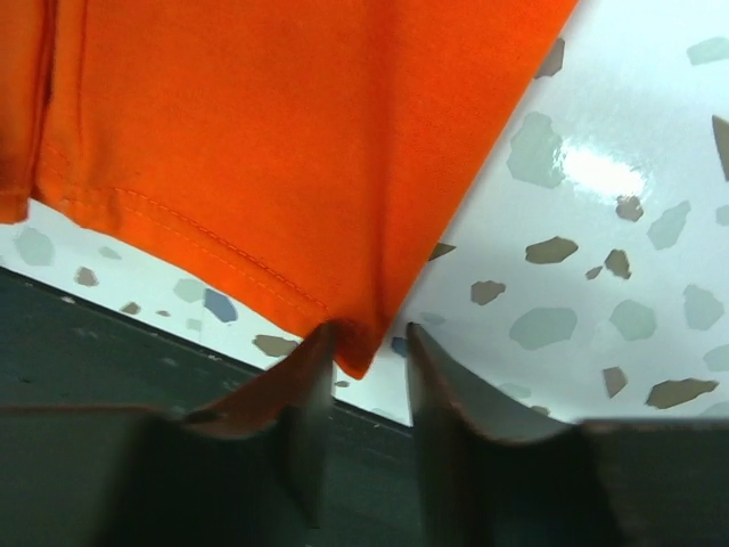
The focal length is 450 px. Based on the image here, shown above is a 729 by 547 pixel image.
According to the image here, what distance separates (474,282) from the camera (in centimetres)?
13.9

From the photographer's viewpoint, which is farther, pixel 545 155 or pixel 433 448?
pixel 545 155

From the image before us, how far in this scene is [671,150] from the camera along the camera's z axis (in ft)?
0.352

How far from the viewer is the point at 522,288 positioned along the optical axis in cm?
13.7

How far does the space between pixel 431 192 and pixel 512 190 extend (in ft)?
0.072

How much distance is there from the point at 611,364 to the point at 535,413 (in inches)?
3.31

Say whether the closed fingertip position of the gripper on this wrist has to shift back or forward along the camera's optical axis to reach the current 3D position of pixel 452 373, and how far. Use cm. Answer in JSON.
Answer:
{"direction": "back", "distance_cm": 5.1}

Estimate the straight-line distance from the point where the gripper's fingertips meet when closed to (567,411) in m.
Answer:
0.077

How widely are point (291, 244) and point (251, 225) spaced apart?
1.4 centimetres

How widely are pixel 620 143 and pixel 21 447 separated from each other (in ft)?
0.408

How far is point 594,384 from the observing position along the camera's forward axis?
0.492ft

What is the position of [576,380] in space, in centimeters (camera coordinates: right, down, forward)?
(6.9, 3.4, 15.1)

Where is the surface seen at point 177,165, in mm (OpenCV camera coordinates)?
(-58, -34, 131)

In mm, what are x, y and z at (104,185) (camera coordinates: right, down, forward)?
(-82, -29, 135)

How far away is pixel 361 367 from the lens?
0.508 feet

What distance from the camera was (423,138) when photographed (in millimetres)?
114

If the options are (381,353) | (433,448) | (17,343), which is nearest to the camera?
(433,448)

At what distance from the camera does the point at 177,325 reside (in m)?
0.179

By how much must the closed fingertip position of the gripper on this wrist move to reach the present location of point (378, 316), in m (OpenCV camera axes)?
(0.003, -0.006, -0.005)

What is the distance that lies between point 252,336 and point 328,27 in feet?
0.370

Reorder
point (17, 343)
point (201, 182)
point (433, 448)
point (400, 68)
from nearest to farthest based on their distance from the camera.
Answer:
point (433, 448) < point (400, 68) < point (201, 182) < point (17, 343)

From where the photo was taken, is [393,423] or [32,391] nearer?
[393,423]

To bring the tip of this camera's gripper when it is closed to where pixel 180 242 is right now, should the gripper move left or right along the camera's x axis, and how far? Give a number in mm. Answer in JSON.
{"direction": "left", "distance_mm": 62}

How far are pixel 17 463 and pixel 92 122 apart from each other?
0.396ft

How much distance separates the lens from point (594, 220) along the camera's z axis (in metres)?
0.121

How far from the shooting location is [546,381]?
15.3 cm

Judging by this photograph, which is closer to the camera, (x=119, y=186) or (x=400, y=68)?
(x=400, y=68)
